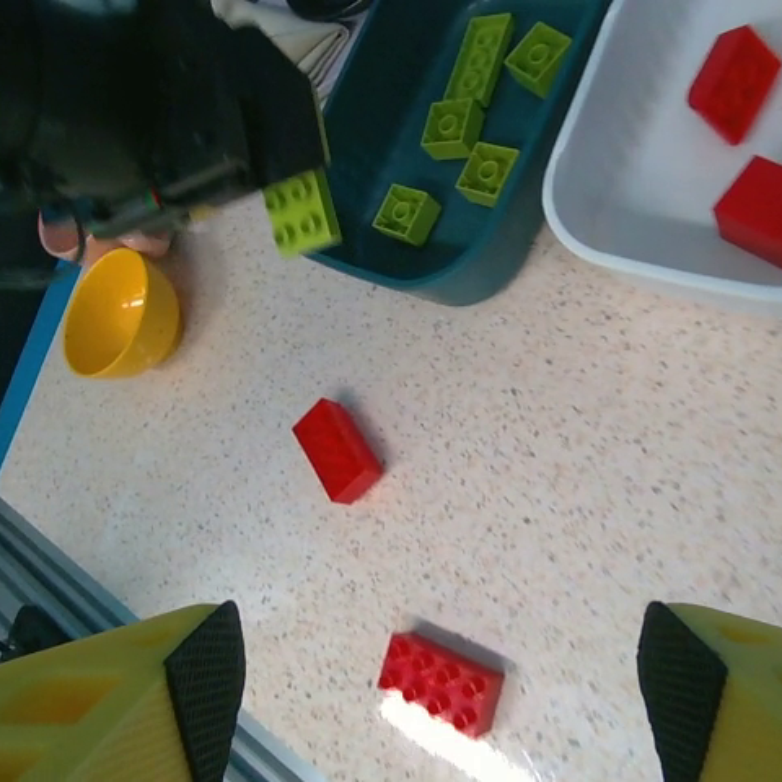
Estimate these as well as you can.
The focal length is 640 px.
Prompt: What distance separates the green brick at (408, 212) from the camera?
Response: Roughly 409 mm from the viewpoint.

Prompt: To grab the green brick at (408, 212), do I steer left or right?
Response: Pretty sure it's left.

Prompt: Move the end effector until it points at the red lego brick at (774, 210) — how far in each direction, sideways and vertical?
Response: About 154 mm right and 21 mm up.

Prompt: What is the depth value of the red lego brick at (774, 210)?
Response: The depth is 288 mm.

